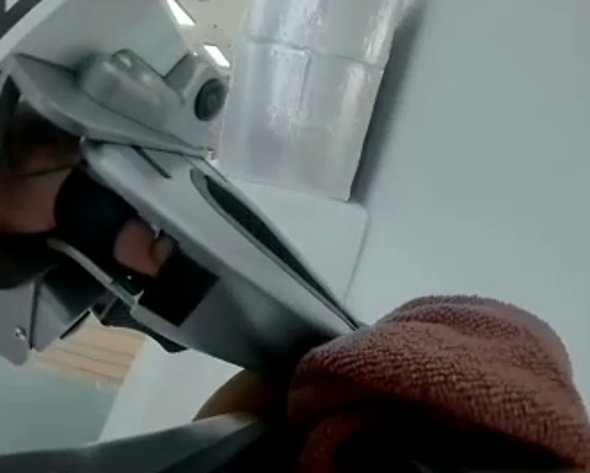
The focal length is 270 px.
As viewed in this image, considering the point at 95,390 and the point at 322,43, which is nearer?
the point at 322,43

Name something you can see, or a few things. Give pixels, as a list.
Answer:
- bowl (224, 395)
- bunched red cloth (457, 372)

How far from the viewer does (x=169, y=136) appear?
0.304 feet

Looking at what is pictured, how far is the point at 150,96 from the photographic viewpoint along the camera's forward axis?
0.247 feet

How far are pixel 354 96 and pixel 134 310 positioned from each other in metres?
0.70

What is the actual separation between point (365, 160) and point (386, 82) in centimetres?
25.4

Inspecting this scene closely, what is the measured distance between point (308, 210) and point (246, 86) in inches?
13.66

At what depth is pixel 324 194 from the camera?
710 millimetres

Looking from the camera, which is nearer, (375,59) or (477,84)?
(477,84)

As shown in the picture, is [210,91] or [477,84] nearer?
[210,91]

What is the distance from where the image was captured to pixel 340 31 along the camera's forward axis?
580 mm

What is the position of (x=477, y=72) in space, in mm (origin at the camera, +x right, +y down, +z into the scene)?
(289, -279, 359)

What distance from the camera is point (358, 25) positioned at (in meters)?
0.57

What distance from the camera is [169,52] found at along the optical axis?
0.08m

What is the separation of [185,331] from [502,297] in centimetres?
32.2

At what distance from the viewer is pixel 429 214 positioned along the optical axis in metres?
0.43

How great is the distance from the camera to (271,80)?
0.63m

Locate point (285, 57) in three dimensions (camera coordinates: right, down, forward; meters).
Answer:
(-0.028, -0.435, 0.607)
